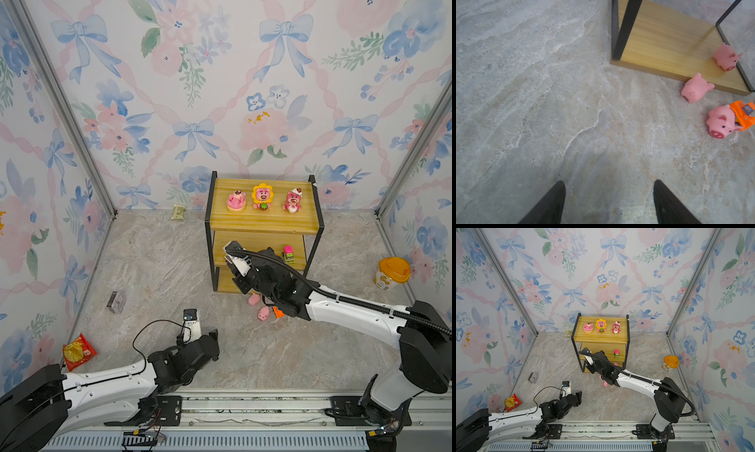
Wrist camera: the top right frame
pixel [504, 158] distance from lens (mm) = 119
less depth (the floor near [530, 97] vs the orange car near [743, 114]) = floor
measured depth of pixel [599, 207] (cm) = 11.9
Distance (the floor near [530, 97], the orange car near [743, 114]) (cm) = 30.7
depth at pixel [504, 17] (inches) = 7.4
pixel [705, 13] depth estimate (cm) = 37.0
